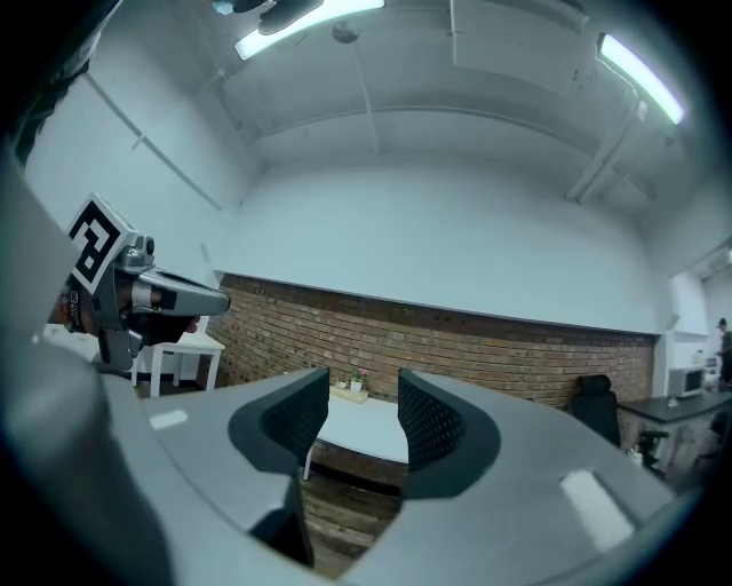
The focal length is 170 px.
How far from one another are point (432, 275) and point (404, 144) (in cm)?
151.9

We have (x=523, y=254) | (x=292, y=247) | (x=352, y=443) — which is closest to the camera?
(x=352, y=443)

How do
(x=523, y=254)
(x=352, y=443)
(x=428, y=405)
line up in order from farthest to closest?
(x=523, y=254) → (x=352, y=443) → (x=428, y=405)

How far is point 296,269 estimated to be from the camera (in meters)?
1.350

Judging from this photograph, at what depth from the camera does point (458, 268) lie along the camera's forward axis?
3.603 ft

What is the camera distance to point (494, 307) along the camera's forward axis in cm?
96.8

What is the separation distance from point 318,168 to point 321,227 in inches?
36.53

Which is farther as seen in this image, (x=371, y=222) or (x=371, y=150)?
(x=371, y=150)

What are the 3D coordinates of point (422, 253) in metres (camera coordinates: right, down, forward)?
(0.398, -0.242, 1.181)

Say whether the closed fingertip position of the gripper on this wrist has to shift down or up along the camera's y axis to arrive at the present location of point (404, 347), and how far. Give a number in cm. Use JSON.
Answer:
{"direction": "down", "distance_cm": 36.0}

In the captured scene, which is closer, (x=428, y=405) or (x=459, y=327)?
(x=428, y=405)

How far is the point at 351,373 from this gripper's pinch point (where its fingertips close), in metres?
1.189

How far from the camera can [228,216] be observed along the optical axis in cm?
176.5

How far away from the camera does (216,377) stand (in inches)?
53.20

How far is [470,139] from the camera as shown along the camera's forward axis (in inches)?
49.65

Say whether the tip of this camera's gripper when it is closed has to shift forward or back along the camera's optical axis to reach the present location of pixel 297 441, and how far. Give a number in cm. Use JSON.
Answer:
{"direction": "back", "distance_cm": 4.1}

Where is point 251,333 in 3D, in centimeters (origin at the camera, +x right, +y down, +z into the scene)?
(-108.1, 43.2, 142.2)

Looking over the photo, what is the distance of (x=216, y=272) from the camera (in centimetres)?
170.7

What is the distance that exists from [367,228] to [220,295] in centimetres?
128.7

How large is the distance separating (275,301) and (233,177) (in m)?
1.804

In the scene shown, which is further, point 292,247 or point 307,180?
point 307,180

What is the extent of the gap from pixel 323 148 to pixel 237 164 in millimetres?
1177

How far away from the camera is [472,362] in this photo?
1013 mm

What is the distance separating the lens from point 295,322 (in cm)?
136.6

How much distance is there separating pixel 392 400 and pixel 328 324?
71.6 cm

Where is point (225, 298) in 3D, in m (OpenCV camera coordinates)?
(-0.158, 0.012, 0.164)

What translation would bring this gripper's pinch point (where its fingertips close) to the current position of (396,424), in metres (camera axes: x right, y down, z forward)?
(0.158, 0.636, 0.629)
